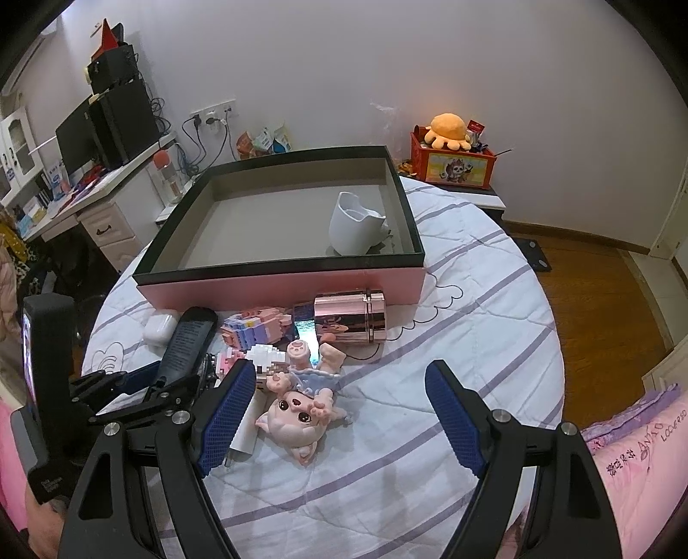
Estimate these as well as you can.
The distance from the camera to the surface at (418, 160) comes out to 92.7 centimeters.
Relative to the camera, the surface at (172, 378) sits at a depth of 18.9 centimeters.
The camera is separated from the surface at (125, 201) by 74.6 centimeters.
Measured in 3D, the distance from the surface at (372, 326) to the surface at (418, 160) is 97.0 centimeters.
